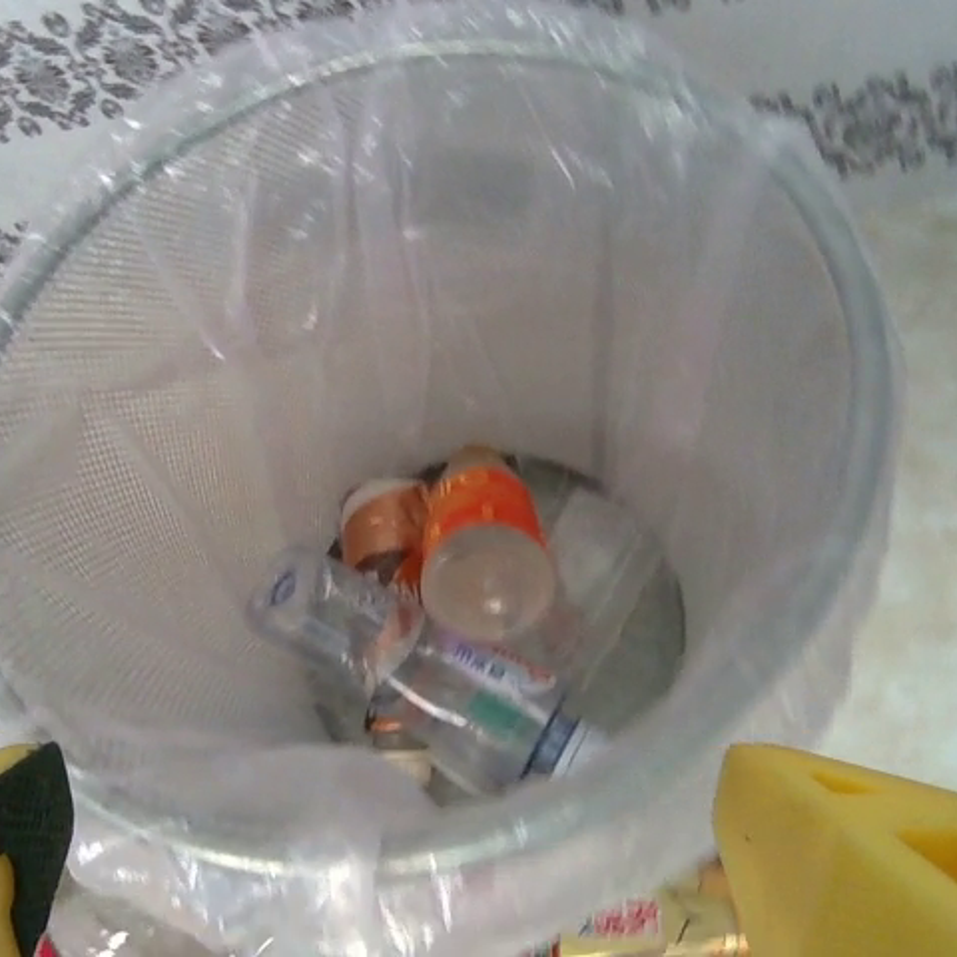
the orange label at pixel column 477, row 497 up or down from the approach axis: down
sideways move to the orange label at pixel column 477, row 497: 4.3 centimetres right
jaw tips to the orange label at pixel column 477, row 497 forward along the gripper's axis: 26.2 centimetres
